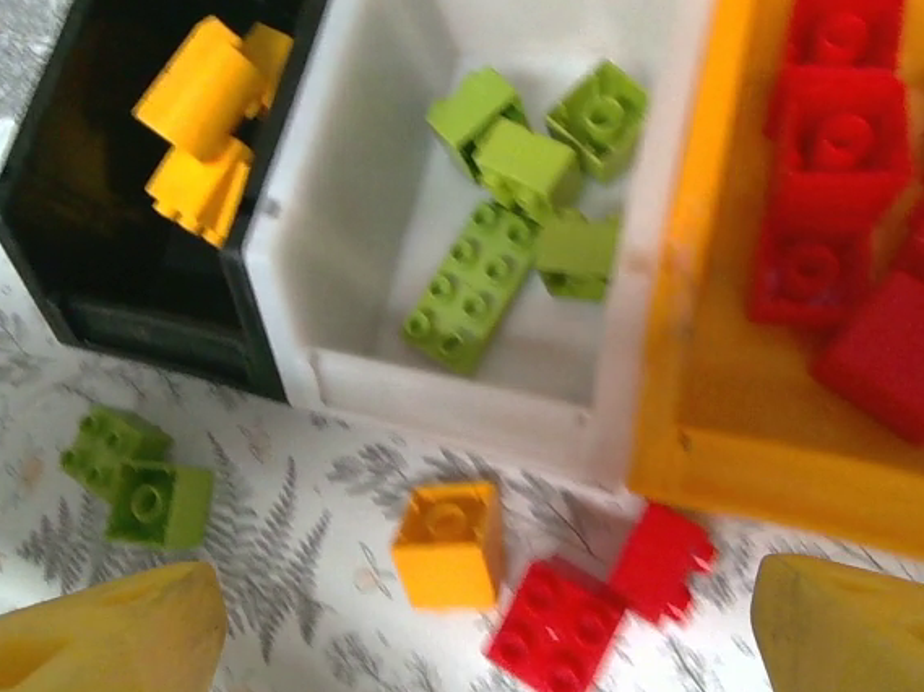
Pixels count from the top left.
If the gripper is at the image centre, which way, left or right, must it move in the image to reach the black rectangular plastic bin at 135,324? Left
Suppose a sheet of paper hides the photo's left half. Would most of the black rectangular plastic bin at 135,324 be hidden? Yes
